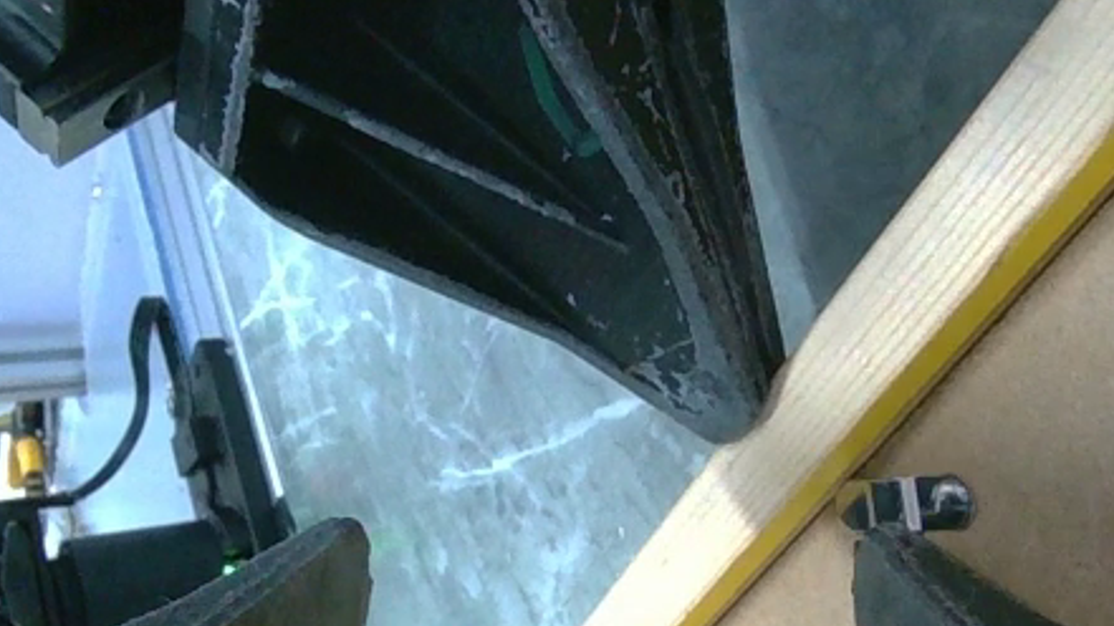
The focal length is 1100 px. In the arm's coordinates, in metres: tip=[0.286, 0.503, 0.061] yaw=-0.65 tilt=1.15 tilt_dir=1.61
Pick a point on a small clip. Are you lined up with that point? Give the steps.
Small clip: pixel (913, 501)
Going straight down, the gripper lands at: (754, 523)
Offset right in the image ≈ 0.024 m
Offset up in the image ≈ 0.006 m
Image right, in the arm's axes = (cos(yaw), sin(yaw)) = (cos(-0.65), sin(-0.65)) = (0.796, -0.605)
Image up, in the arm's axes = (-sin(yaw), cos(yaw)) = (0.605, 0.796)
Move = offset right · image right + offset up · image up = 0.024 · (0.796, -0.605) + 0.006 · (0.605, 0.796) = (0.023, -0.010) m
New position = tip + move = (0.286, 0.503) + (0.023, -0.010) = (0.309, 0.493) m
Distance to move = √(0.023² + (-0.010)²) = 0.025 m
Lined up (within 0.02 m)? 0.025 ≥ 0.02, so no
